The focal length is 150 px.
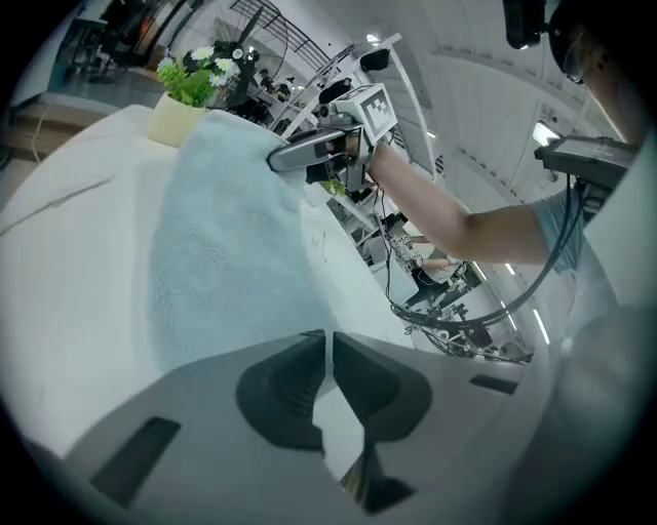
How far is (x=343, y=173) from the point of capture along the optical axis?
0.227 metres

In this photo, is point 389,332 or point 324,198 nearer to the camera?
point 389,332

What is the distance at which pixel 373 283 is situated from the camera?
44.4 centimetres

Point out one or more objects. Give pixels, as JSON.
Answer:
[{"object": "towel", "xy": [227, 247]}]

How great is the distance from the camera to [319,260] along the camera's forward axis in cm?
30.7

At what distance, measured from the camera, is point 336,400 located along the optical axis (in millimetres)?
142

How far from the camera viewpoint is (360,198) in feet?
9.564

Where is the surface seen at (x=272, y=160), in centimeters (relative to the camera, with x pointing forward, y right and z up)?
(17.0, -6.9, 12.4)

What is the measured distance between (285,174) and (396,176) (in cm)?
18.5

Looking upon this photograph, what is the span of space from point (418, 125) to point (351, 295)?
1.978 m

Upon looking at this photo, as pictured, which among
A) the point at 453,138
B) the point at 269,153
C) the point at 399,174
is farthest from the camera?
the point at 453,138

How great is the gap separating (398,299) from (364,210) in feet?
5.541

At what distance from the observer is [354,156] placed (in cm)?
19.5

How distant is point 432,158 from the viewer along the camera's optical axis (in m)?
1.571

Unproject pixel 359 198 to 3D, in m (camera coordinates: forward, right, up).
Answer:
(2.939, 0.641, 1.205)

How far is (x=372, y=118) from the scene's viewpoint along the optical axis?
0.158m

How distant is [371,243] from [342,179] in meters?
1.901

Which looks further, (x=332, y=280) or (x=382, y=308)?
(x=382, y=308)
